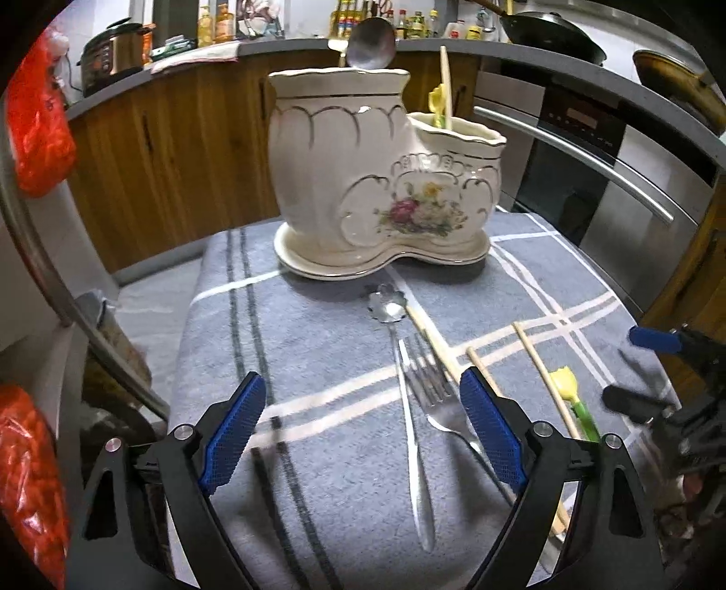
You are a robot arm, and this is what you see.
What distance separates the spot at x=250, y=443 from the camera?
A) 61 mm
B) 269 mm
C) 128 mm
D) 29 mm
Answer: C
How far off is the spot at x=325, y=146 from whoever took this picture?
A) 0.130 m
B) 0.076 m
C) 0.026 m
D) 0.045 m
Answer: A
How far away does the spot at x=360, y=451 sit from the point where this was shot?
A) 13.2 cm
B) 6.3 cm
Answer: A
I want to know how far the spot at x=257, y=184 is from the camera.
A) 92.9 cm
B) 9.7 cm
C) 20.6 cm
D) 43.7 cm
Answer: A
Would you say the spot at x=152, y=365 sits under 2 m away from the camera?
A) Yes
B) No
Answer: A
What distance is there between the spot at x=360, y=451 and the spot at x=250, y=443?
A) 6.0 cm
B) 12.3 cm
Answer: A
